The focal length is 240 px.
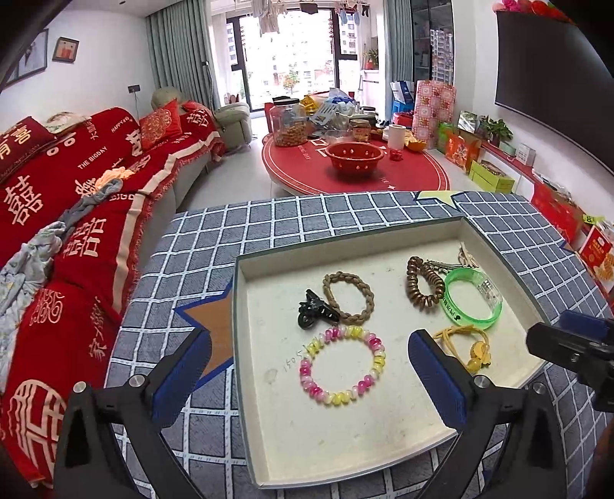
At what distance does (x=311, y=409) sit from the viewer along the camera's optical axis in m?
0.157

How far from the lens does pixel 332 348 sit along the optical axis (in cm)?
19.2

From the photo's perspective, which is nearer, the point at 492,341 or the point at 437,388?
the point at 437,388

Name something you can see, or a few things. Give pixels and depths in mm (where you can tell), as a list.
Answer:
- braided brown bracelet (349,296)
- shallow cream tray (240,346): 180 mm
- red-draped sofa (74,197)
- pink-and-yellow bead bracelet (342,365)
- black hair clip (313,309): 203 mm
- round red table (355,186)

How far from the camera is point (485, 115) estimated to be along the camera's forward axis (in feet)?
5.182

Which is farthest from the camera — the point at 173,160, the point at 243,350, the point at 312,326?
the point at 173,160

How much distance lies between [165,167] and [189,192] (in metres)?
0.642

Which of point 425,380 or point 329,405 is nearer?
point 425,380

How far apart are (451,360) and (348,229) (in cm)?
24.4

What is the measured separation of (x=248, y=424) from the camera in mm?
130

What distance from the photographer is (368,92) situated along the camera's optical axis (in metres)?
3.276

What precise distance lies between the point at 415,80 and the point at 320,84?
2004 millimetres

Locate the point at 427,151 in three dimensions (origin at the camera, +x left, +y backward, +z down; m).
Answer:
(-1.225, -2.048, -1.157)

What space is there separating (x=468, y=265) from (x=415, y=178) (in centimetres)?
52.6

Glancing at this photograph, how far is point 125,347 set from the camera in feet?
0.640

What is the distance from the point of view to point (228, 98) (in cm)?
320.8

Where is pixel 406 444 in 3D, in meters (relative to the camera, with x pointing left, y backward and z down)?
(-0.072, -0.127, 0.136)

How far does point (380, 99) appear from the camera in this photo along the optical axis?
2.755 meters
